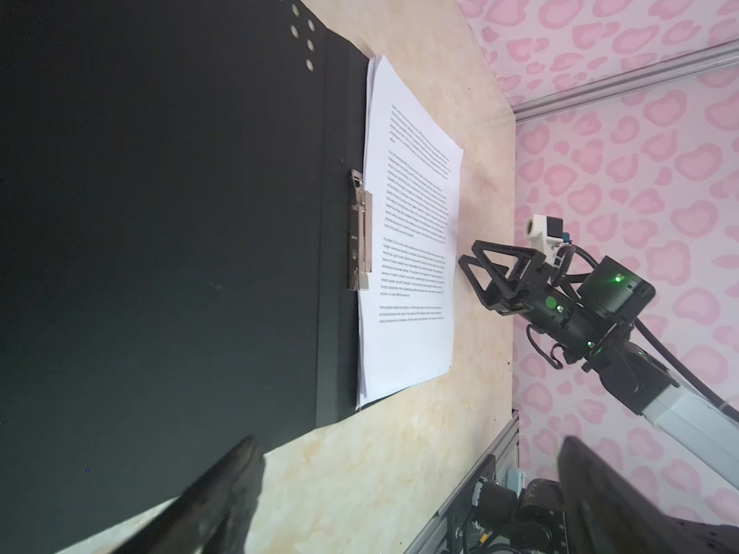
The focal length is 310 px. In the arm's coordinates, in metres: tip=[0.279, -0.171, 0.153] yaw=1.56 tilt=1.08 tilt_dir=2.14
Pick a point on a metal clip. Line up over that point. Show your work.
Metal clip: pixel (362, 199)
Going straight down, the gripper lands at: (184, 383)
Offset right in the image ≈ 0.135 m
Offset up in the image ≈ 0.125 m
Image right, in the arm's axes = (cos(yaw), sin(yaw)) = (cos(1.56), sin(1.56)) = (0.011, 1.000)
Image up, in the arm's axes = (-sin(yaw), cos(yaw)) = (-1.000, 0.011)
Move = offset right × image right + offset up × image up = 0.135 × (0.011, 1.000) + 0.125 × (-1.000, 0.011) = (-0.124, 0.136) m
Goal = tip + move = (0.279, -0.171) + (-0.124, 0.136) = (0.155, -0.035) m
Distance to move = √((-0.124)² + 0.136²) = 0.184 m
Lined up before moving (within 0.02 m)? 0.184 ≥ 0.02, so no
